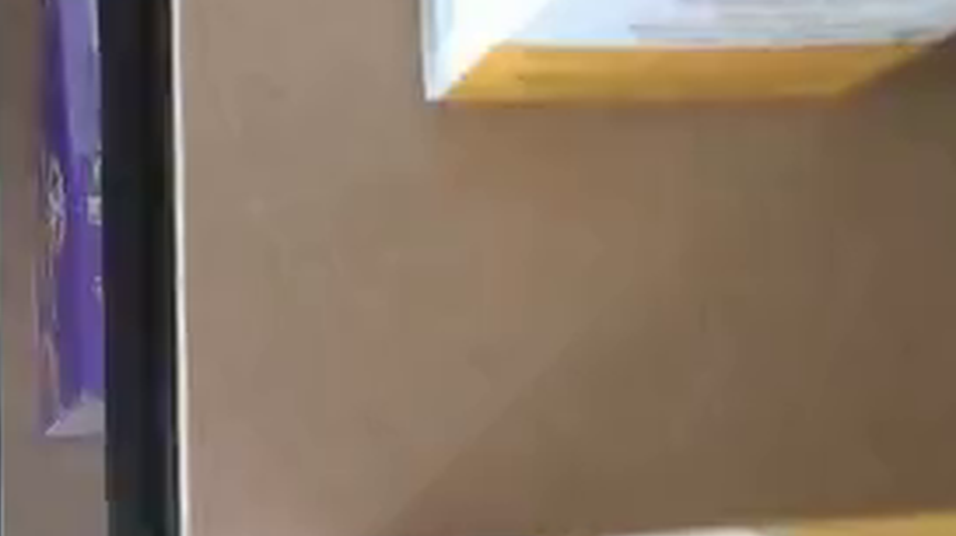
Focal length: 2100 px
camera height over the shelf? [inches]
Approx. 9.5 inches
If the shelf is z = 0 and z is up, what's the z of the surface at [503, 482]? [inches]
Approx. 0.0 inches
